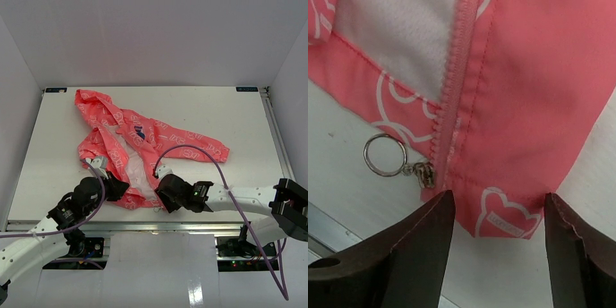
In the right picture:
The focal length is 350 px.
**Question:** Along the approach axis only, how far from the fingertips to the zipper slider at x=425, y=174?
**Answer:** 20 millimeters

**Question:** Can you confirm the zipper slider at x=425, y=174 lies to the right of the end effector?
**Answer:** no

